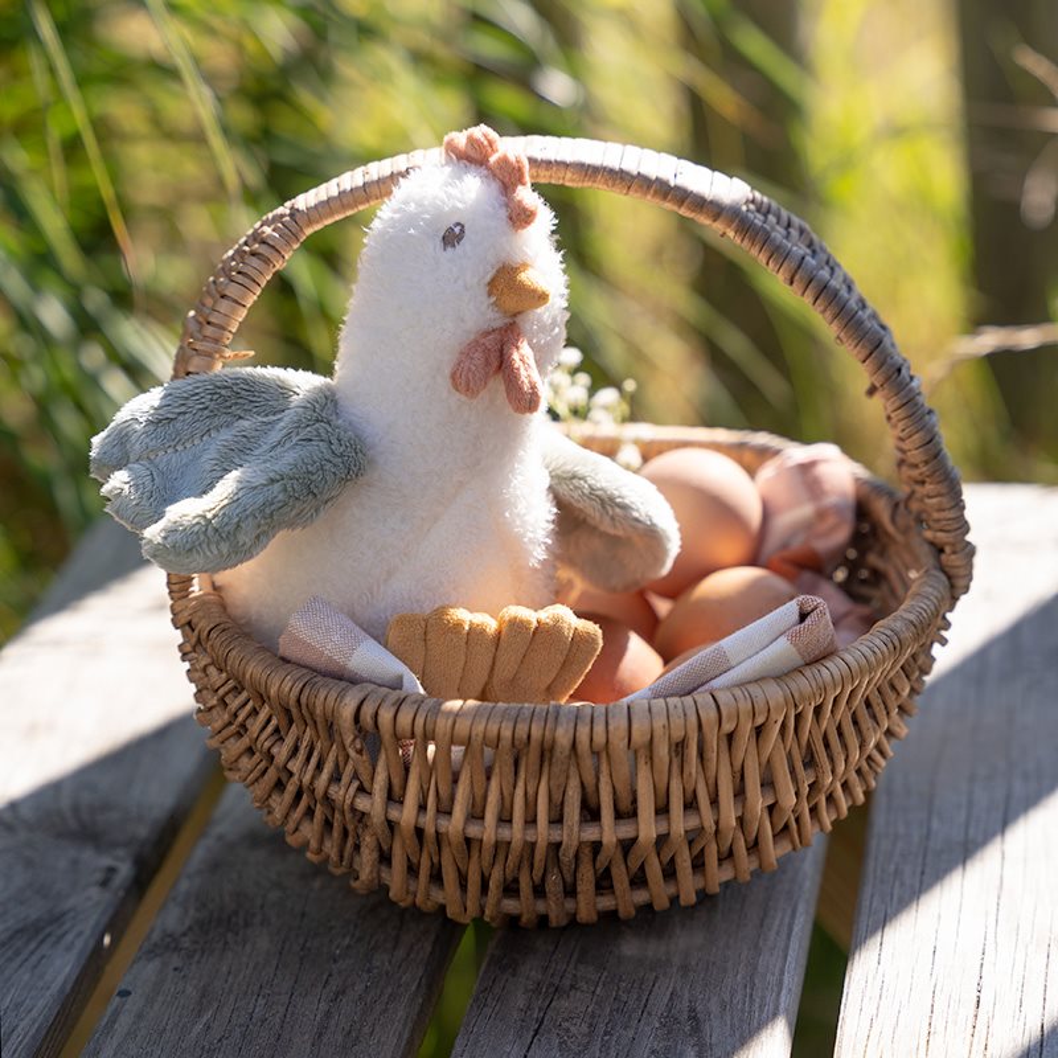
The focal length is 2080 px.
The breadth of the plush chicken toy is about 16.4 cm.
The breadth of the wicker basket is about 27.8 cm.
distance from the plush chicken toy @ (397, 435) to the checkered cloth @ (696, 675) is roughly 13.7 cm
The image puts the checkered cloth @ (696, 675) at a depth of 71.1 cm.
